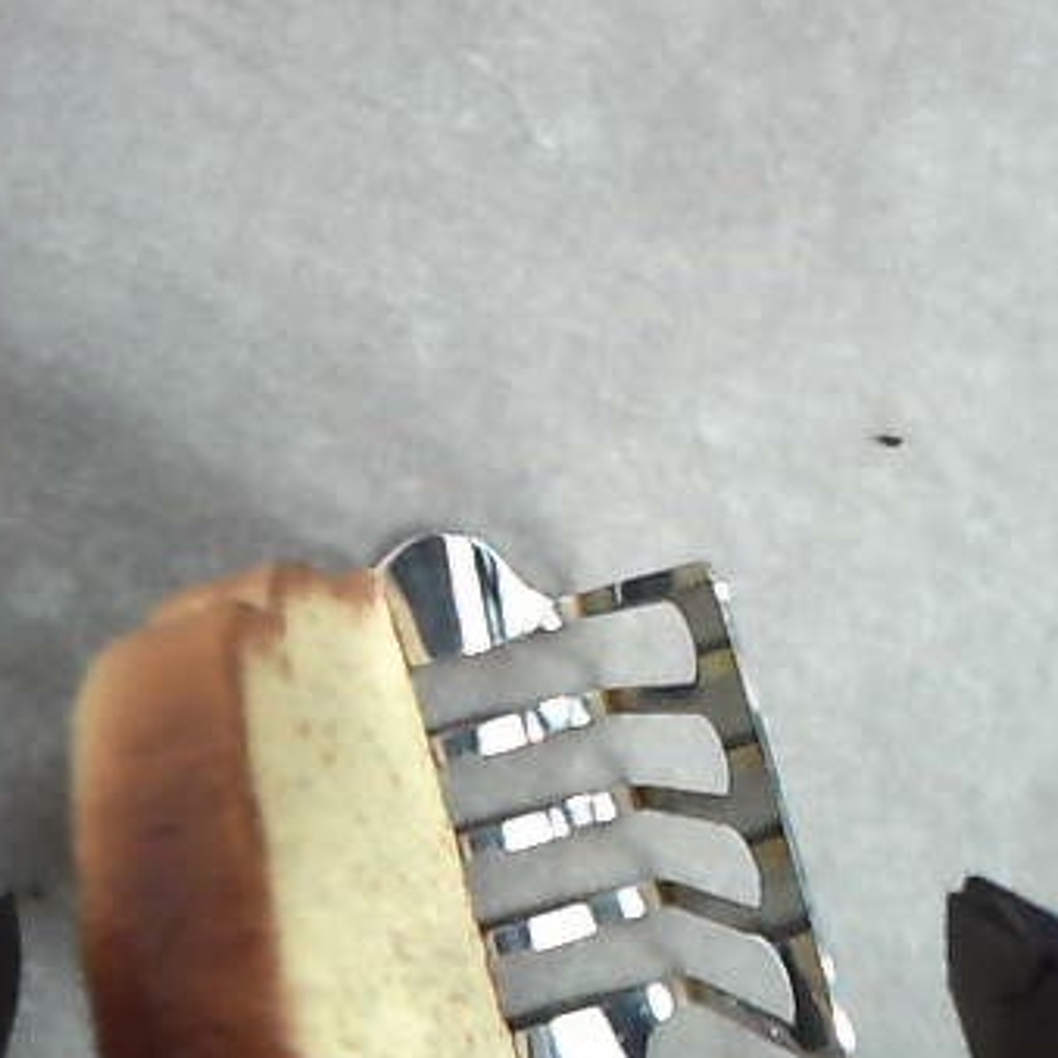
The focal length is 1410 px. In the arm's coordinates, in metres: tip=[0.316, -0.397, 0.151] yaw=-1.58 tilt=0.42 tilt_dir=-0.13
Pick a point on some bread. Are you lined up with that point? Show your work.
Bread: pixel (307, 1040)
Where the gripper would land: (464, 875)
Gap right in the image ≈ -0.016 m
Gap up in the image ≈ -0.008 m
Image right, in the arm's axes = (cos(yaw), sin(yaw)) = (cos(-1.58), sin(-1.58)) = (-0.009, -1.000)
Image up, in the arm's axes = (-sin(yaw), cos(yaw)) = (1.000, -0.009)
Move = gap right × image right + gap up × image up = -0.016 × (-0.009, -1.000) + (-0.008) × (1.000, -0.009) = (-0.008, 0.016) m
New position = tip + move = (0.316, -0.397) + (-0.008, 0.016) = (0.308, -0.381) m
Length of the move = √((-0.008)² + 0.016²) = 0.018 m
Lined up (within 0.02 m)? 0.018 < 0.02, so yes
